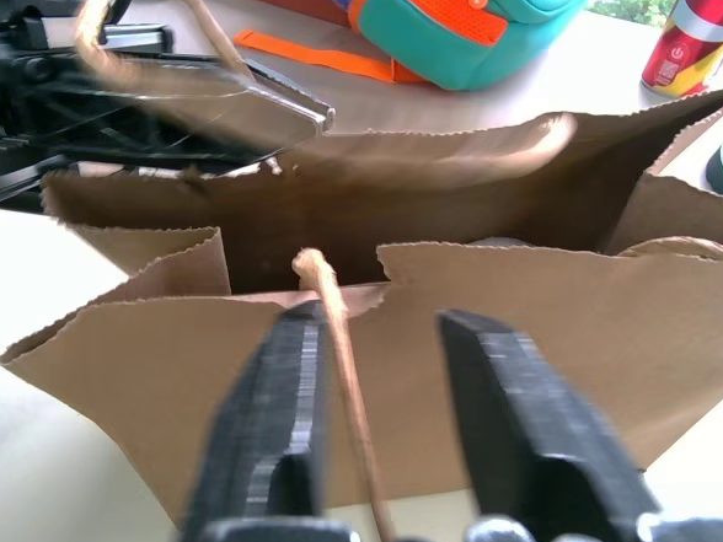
Find the real distance, not the image one, between point [488, 275] and point [133, 354]. Report lengths in centimetres.
8.3
State how much farther from the camera point [151, 460] is than point [488, 275]. Report lengths in centimetres.
3.4
Can you tell how far point [10, 490] is from the camera? Report lengths in centimetres.
20.4
depth of point [133, 354]
Report lengths in centimetres.
11.0
What distance is point [504, 364] from the camera at? Report lengths in centimetres.
7.2
Say the depth of point [226, 9]. Report lengths in centimetres.
48.4
Report the depth value at point [480, 359]. Report lengths in centimetres.
7.7
